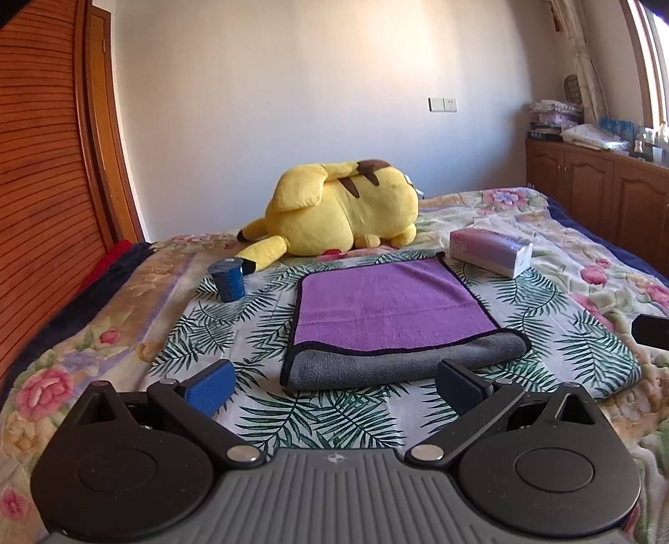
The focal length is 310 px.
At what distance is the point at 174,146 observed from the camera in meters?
1.486

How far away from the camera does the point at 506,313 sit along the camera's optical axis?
41.3cm

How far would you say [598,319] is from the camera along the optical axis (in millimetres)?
373

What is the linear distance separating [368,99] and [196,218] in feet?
3.972

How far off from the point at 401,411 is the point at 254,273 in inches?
18.11

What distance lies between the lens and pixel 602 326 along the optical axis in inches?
13.35

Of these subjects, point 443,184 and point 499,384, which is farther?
point 443,184

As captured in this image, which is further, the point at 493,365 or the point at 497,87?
the point at 497,87

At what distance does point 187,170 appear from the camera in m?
1.564

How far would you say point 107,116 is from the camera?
121.8cm

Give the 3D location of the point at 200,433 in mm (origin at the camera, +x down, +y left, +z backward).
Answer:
(35, 34, -65)

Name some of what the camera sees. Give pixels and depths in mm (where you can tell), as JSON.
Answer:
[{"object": "tissue box", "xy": [489, 250], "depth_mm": 521}, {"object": "small blue cup", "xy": [228, 278], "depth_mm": 524}, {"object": "yellow plush toy", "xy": [343, 213], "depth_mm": 721}, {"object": "wooden wardrobe", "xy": [45, 176]}, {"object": "purple towel", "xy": [388, 303], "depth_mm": 472}, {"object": "grey band", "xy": [401, 364]}]

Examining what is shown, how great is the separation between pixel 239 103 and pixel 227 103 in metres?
0.074

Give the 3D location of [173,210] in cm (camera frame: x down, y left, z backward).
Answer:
(-48.4, 100.8, -167.4)

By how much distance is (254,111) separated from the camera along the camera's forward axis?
4.756ft

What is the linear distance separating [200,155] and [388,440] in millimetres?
1774

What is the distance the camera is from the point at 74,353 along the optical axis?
38.6 centimetres

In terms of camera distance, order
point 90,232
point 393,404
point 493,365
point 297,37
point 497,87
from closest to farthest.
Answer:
point 393,404 < point 493,365 < point 90,232 < point 297,37 < point 497,87
